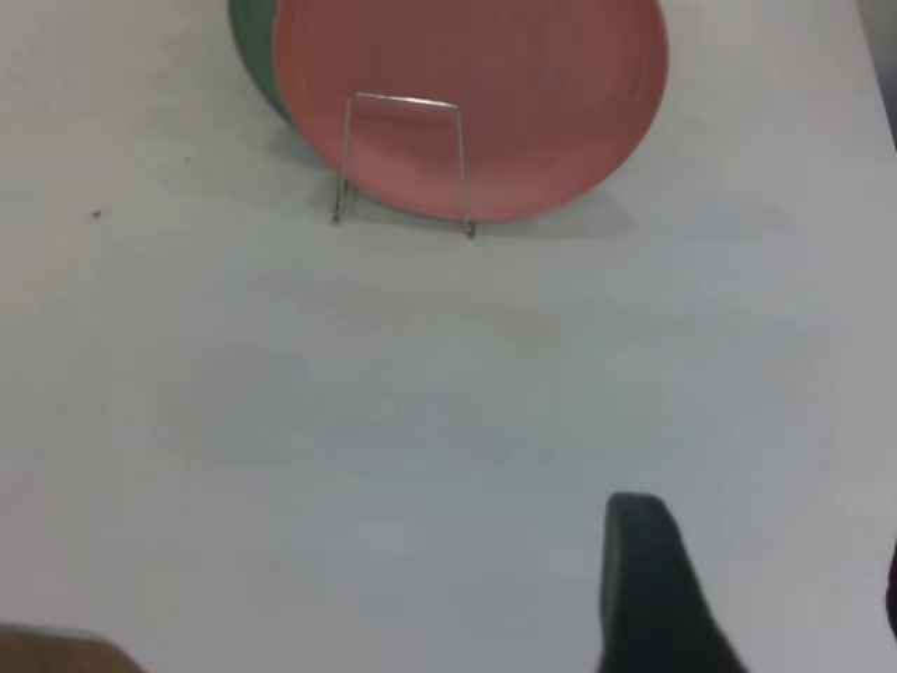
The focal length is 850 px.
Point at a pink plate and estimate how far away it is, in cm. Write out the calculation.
Location: (489, 84)
Edges: (285, 117), (653, 117)
Apparent size = 653 - 285 = 368 px
Physical size ≈ 21.1 cm
Depth = focal length · physical size / apparent size = 850 · 21.1 / 368 = 48.7 cm
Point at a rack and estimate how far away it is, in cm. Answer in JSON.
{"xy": [407, 100], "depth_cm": 51.5}
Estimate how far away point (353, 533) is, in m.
0.435
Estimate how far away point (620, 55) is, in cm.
48.4
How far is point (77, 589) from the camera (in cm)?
41.5
